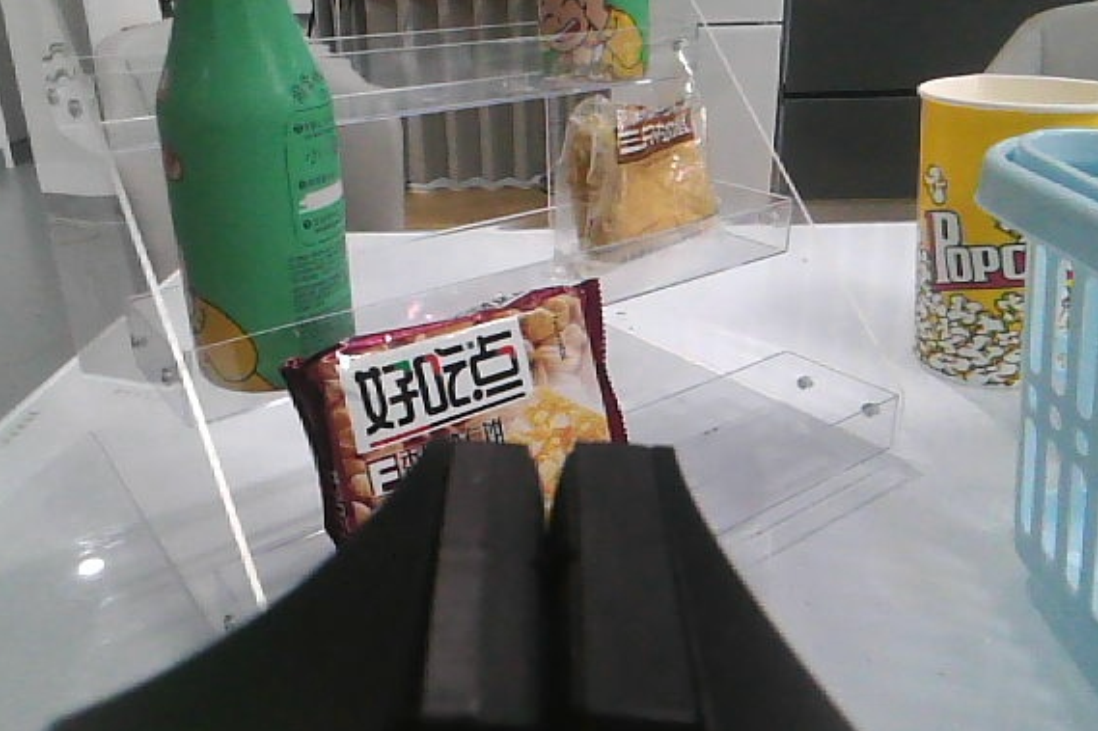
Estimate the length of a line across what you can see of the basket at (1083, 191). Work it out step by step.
Physical span ≈ 20.5 cm
Opposite edges: (1072, 130), (1072, 647)
Span in pixels = 647 - 130 = 517 px
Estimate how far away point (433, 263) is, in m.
0.85
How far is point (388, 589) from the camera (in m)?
0.08
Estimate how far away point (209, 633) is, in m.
0.40
